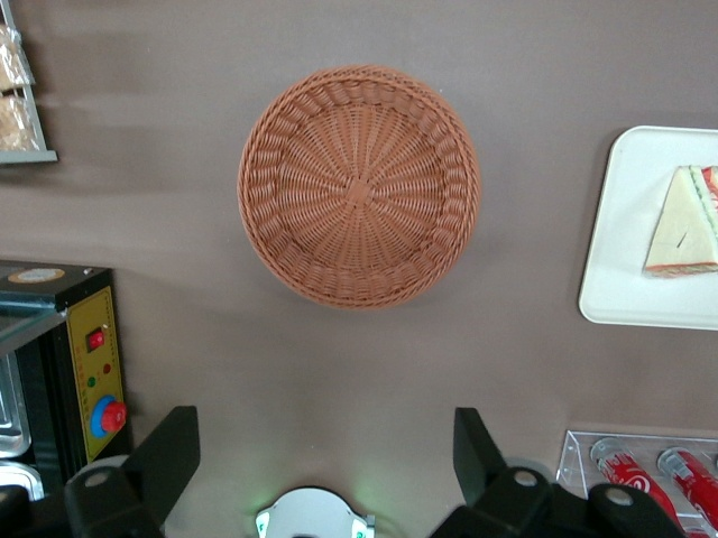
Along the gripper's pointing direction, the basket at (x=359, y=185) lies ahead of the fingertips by 42.2 cm.
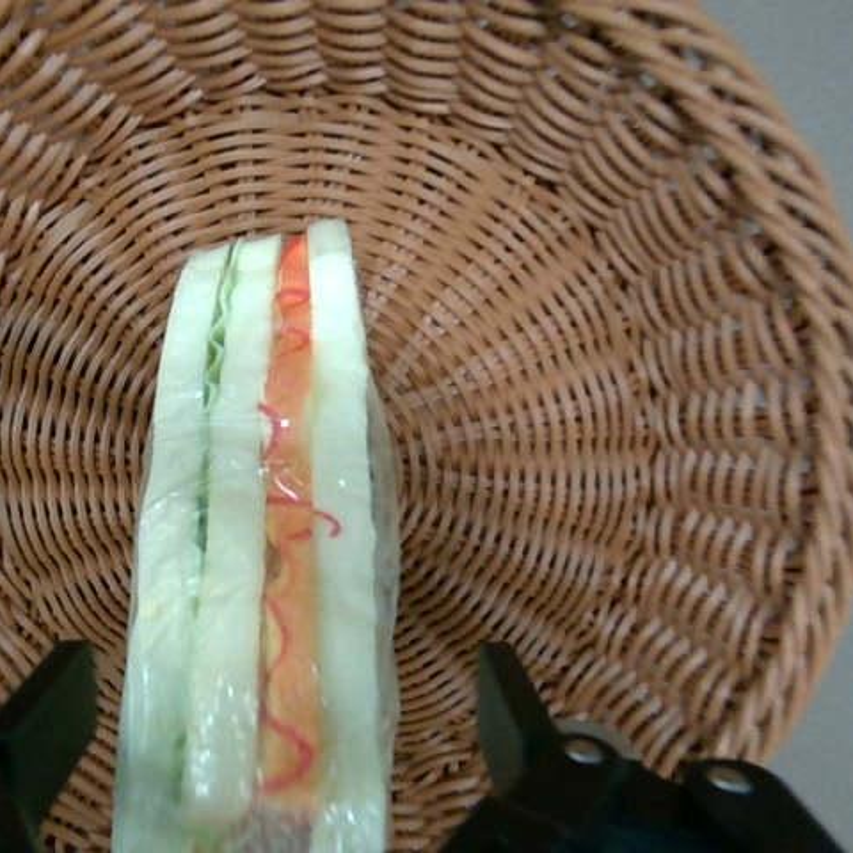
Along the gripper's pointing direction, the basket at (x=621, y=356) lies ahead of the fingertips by 5.5 cm.
